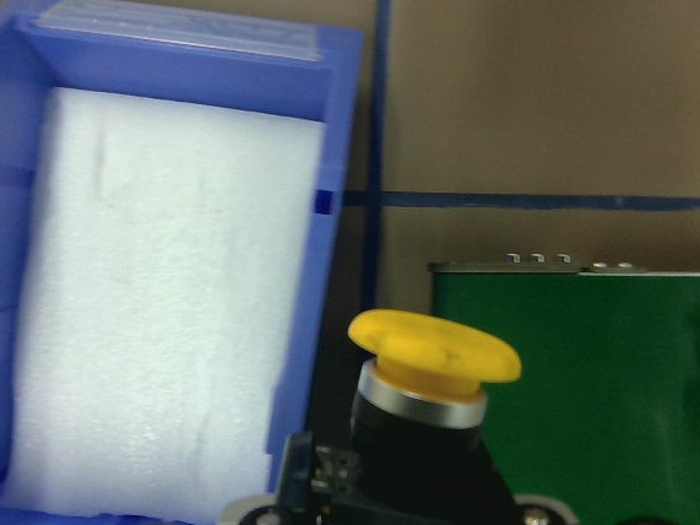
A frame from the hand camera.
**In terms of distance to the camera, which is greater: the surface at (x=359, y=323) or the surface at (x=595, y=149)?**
the surface at (x=595, y=149)

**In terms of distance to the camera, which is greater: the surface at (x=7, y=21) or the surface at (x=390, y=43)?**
the surface at (x=390, y=43)

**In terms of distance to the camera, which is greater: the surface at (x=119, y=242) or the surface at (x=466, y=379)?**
the surface at (x=119, y=242)

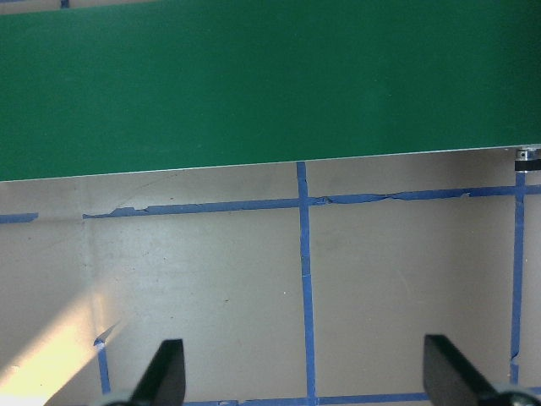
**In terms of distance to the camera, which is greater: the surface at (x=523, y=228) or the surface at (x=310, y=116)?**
the surface at (x=523, y=228)

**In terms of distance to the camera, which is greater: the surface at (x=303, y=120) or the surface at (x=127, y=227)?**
the surface at (x=127, y=227)

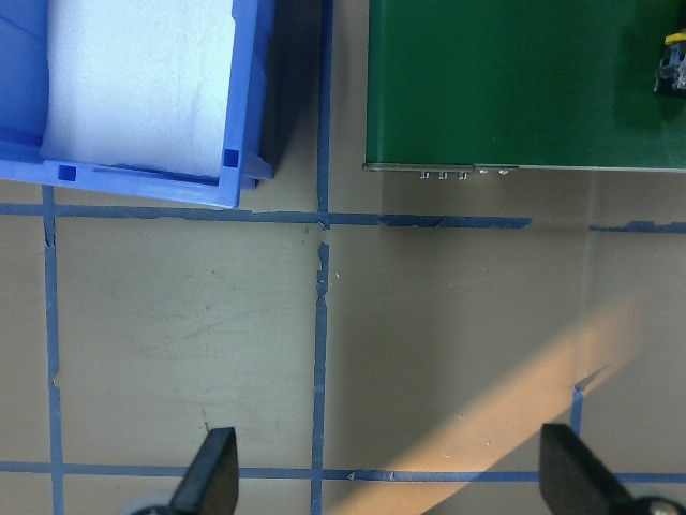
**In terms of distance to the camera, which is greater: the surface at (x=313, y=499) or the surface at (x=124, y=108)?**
the surface at (x=313, y=499)

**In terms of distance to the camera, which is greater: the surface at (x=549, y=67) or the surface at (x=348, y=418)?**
the surface at (x=348, y=418)

